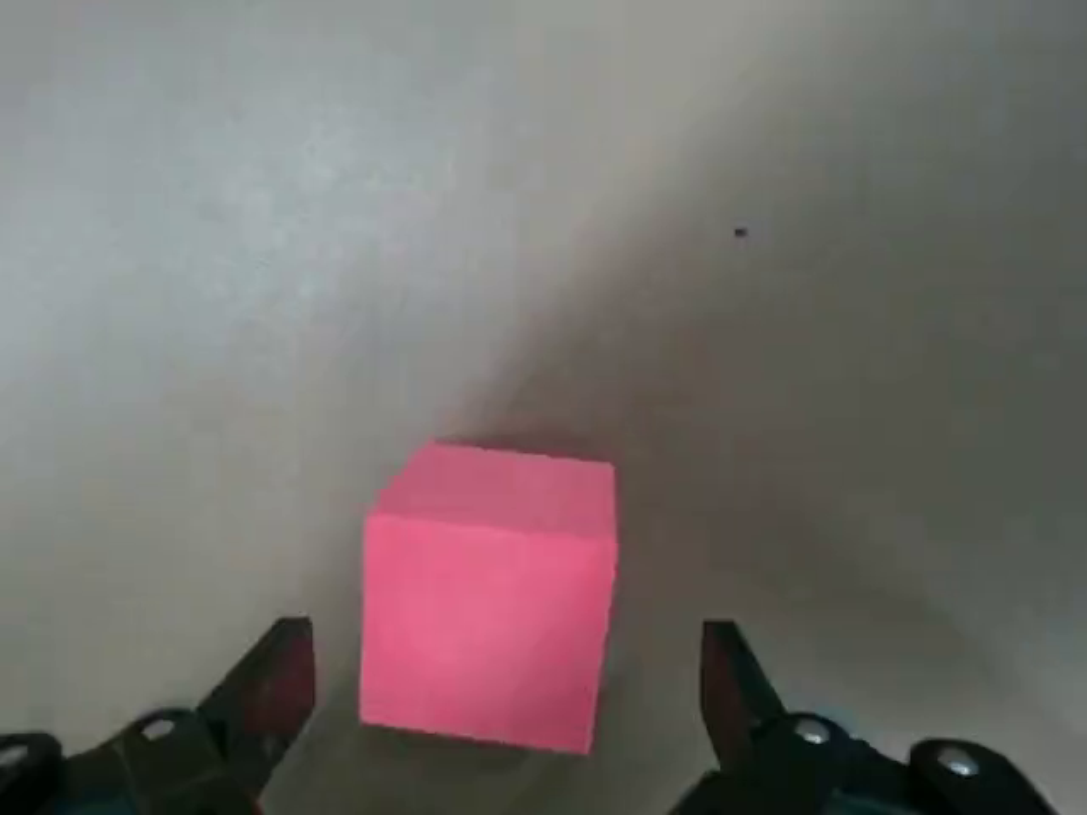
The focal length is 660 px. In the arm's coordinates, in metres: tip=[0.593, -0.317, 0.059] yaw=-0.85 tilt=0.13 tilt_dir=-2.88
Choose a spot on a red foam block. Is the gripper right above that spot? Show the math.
Red foam block: at (483, 603)
Spot straight below the gripper: (511, 630)
Gap right in the image ≈ -0.006 m
Gap up in the image ≈ 0.012 m
Image right, in the arm's axes = (cos(yaw), sin(yaw)) = (cos(-0.85), sin(-0.85)) = (0.660, -0.751)
Image up, in the arm's axes = (-sin(yaw), cos(yaw)) = (0.751, 0.660)
Move = gap right × image right + gap up × image up = -0.006 × (0.660, -0.751) + 0.012 × (0.751, 0.660) = (0.005, 0.012) m
Goal = tip + move = (0.593, -0.317) + (0.005, 0.012) = (0.598, -0.305) m
Distance to move = √(0.005² + 0.012²) = 0.013 m
Lined up (within 0.02 m)? 0.013 < 0.02, so yes
